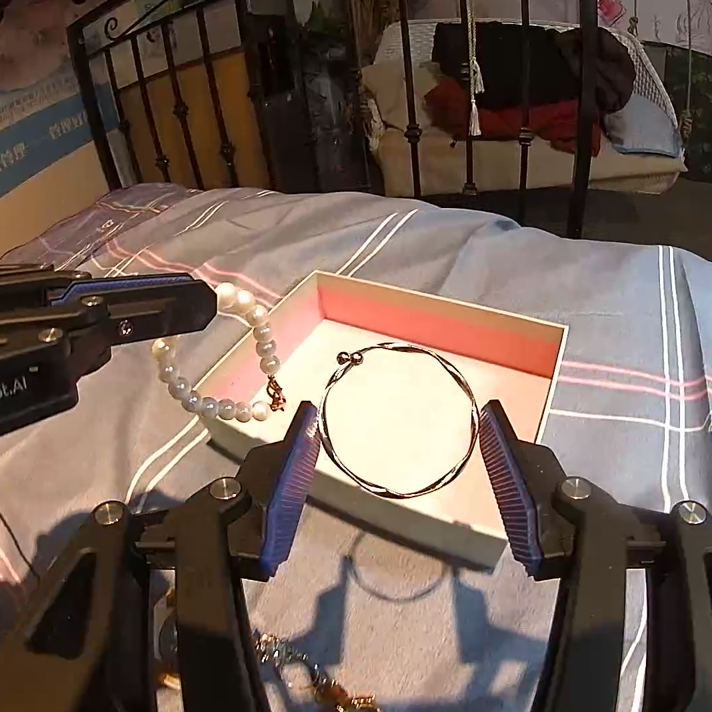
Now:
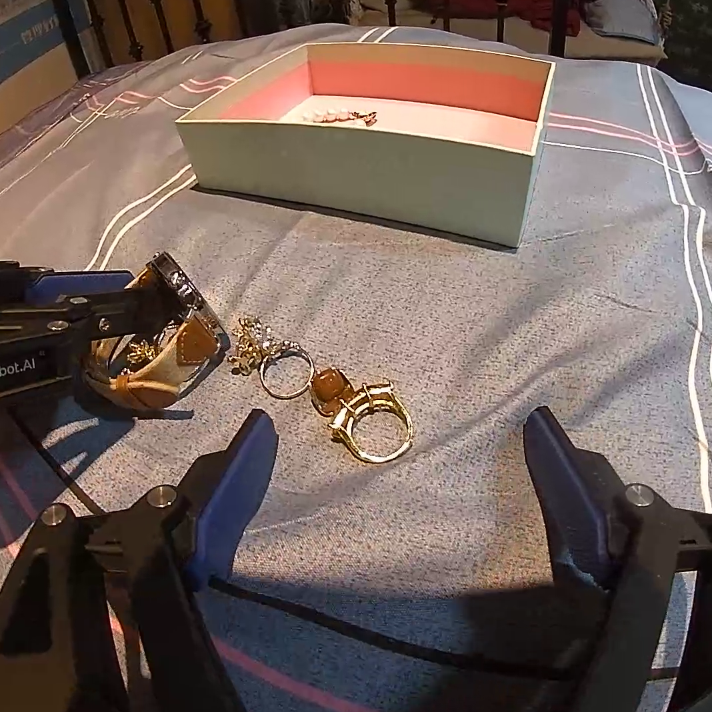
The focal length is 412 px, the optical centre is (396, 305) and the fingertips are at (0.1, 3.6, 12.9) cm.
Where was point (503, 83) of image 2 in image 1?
[515, 341]
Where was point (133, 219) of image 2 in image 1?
[157, 474]
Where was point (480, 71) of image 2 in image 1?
[492, 328]
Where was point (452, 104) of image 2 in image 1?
[463, 353]
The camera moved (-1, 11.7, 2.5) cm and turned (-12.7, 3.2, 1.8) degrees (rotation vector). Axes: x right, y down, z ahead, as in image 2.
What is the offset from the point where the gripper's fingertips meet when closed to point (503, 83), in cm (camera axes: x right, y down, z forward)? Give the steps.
Match in image 1: (515, 341)
Lens distortion: too large to triangulate
Estimated depth ≈ 25.2 cm
Right of the camera ≈ 7.5 cm
Down from the camera ≈ -15.5 cm
Offset = (right, down, depth) − fingertips = (7.5, -15.5, 25.2) − (0.1, 3.6, 12.9) = (7.4, -19.1, 12.3) cm
Between the fingers? no
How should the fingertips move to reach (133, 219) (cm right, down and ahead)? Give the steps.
Match in image 1: (157, 474)
Lens distortion: too large to triangulate
Estimated depth ≈ 20.6 cm
Right of the camera ≈ -15.7 cm
Down from the camera ≈ -5.2 cm
Offset = (right, down, depth) − fingertips = (-15.7, -5.2, 20.6) − (0.1, 3.6, 12.9) = (-15.8, -8.8, 7.7) cm
Between the fingers? no
